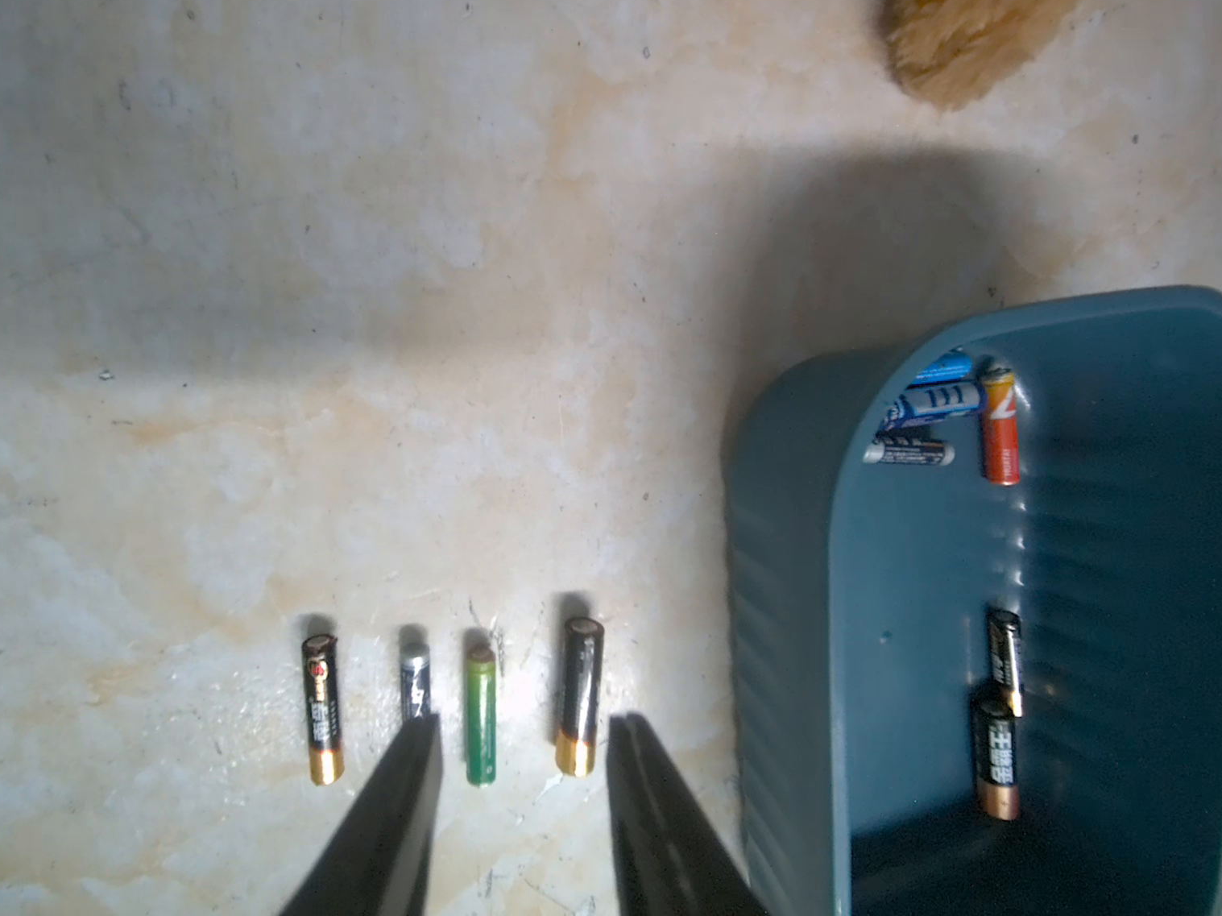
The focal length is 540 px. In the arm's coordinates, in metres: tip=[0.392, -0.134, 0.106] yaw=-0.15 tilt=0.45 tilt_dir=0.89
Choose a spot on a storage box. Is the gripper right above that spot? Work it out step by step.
Storage box: pixel (1164, 534)
Spot straight below the gripper: (474, 571)
Error right in the image ≈ 0.243 m
Error up in the image ≈ 0.007 m
Image right, in the arm's axes = (cos(yaw), sin(yaw)) = (cos(-0.15), sin(-0.15)) = (0.989, -0.149)
Image up, in the arm's axes = (-sin(yaw), cos(yaw)) = (0.149, 0.989)
Move = error right * image right + error up * image up = 0.243 * (0.989, -0.149) + 0.007 * (0.149, 0.989) = (0.241, -0.029) m
New position = tip + move = (0.392, -0.134) + (0.241, -0.029) = (0.633, -0.163) m
Length of the move = sqrt(0.241^2 + (-0.029)^2) = 0.243 m
Lined up (within 0.02 m)? 0.243 >= 0.02, so no
